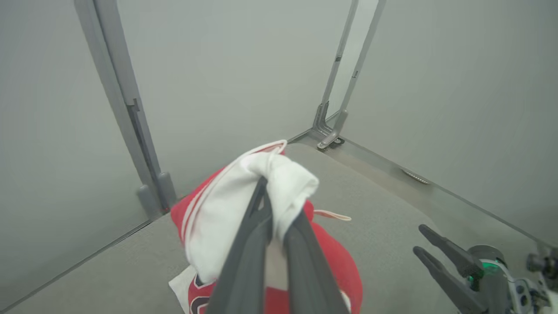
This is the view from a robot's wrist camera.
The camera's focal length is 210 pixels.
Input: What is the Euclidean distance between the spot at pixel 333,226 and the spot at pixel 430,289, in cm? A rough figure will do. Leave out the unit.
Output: 22
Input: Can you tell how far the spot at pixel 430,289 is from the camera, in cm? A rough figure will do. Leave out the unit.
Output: 42
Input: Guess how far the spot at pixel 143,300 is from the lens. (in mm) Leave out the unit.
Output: 314
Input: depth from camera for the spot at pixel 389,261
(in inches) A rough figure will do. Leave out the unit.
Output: 18
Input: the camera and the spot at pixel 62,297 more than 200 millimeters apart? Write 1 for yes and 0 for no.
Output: 1
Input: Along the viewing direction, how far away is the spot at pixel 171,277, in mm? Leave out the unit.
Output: 346
